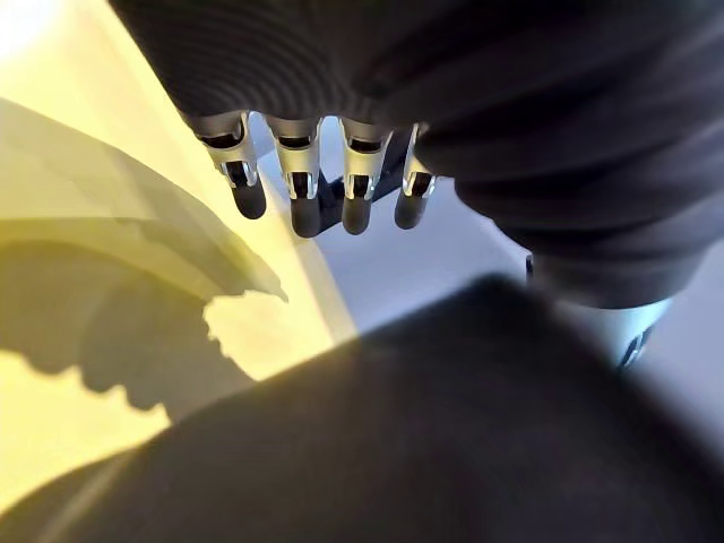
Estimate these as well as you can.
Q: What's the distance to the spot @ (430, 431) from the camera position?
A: Roughly 75 mm.
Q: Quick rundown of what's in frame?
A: A black robotic hand with metal-jointed fingers, a large blurry dark shape in the foreground, a yellow-lit surface with shadows on it, and a grey-blue surface behind.
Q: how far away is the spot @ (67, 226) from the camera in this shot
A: Roughly 135 mm.
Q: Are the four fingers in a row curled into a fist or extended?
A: They're extended, not curled into a fist.
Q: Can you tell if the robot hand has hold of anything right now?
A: I can't see it clearly holding anything, though a dark bar shows behind the fingers and I can't tell if they touch it.
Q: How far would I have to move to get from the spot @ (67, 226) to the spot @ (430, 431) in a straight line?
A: Roughly 155 mm.
